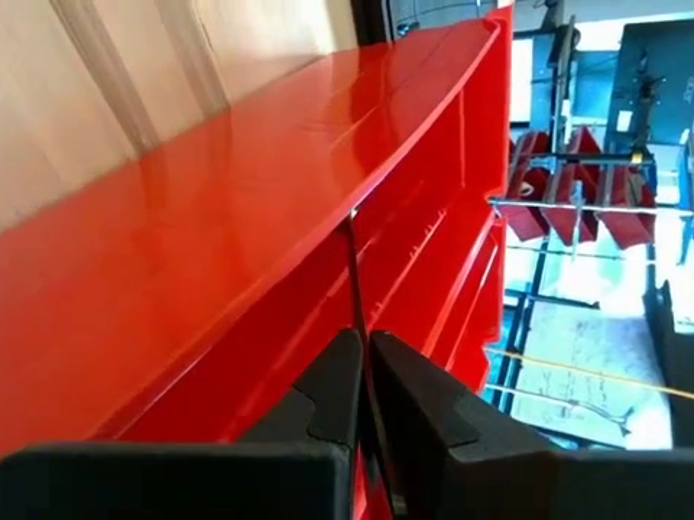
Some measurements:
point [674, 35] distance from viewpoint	1.979m
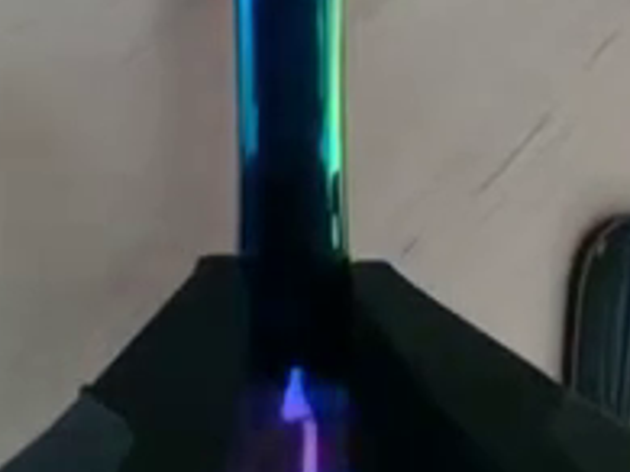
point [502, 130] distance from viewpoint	0.145m
